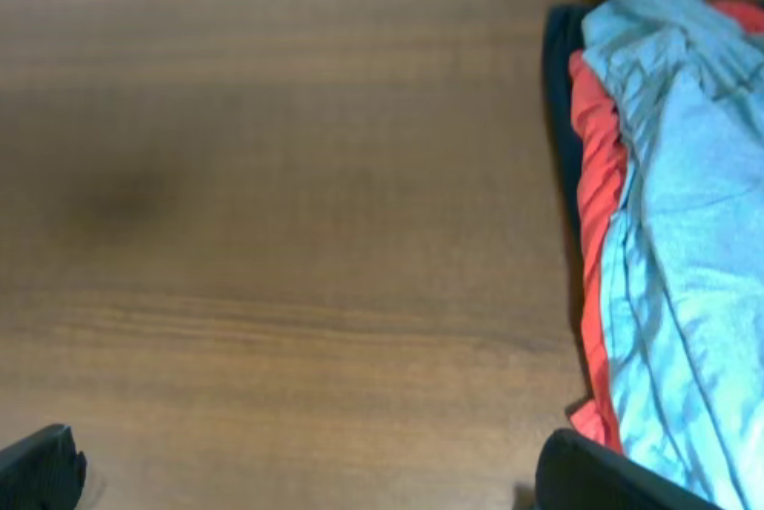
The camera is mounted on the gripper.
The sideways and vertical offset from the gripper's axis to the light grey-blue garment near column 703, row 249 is 11.5 inches right and 2.6 inches down.
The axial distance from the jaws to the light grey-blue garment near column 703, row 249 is 10.7 inches.
